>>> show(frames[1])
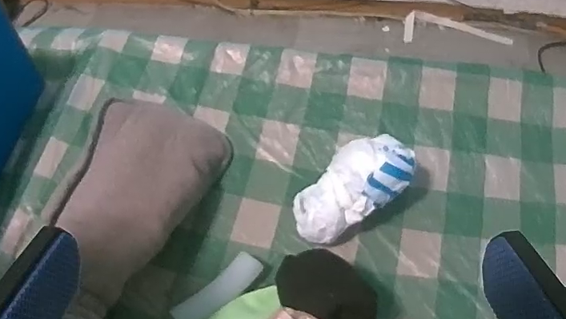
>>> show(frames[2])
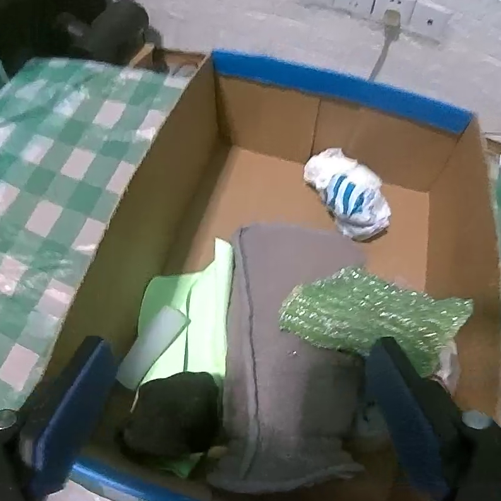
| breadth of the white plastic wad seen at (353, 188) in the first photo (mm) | 46 |
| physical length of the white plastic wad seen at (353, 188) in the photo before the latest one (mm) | 94 |
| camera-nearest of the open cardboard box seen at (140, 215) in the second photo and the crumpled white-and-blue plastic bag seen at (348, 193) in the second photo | open cardboard box |
